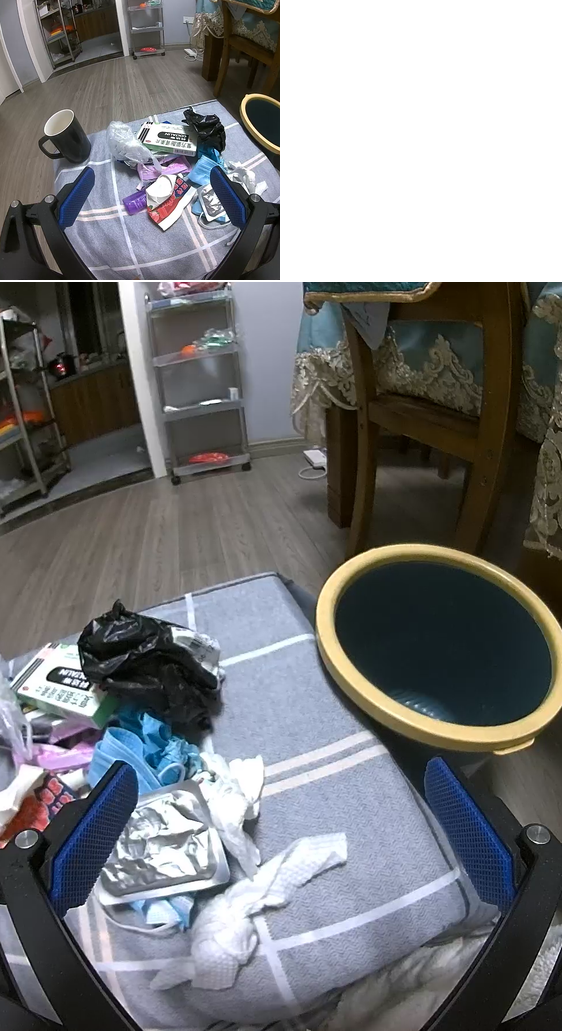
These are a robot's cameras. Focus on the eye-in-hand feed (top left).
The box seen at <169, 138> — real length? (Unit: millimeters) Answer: 129 mm
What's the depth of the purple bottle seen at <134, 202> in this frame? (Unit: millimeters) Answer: 232 mm
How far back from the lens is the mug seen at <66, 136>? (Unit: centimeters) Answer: 25.7 cm
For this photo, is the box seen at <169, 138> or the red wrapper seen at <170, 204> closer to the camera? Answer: the red wrapper
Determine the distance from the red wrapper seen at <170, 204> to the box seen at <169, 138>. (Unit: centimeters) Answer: 12.9 cm
